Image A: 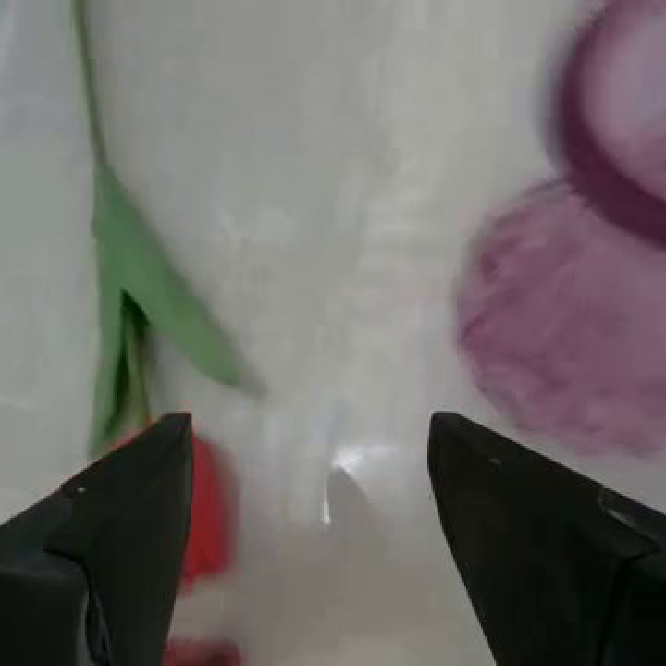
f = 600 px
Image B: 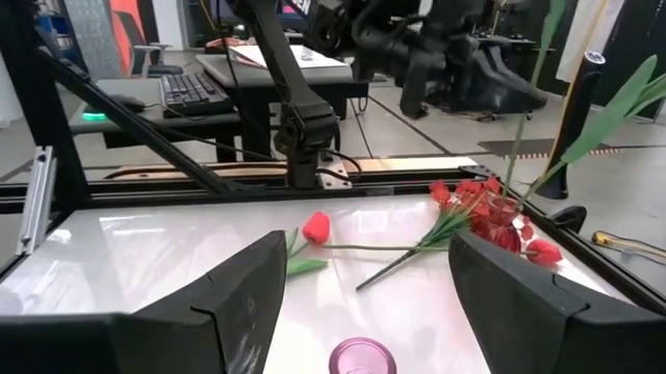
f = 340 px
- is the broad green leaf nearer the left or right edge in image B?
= right
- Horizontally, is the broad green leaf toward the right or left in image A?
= left
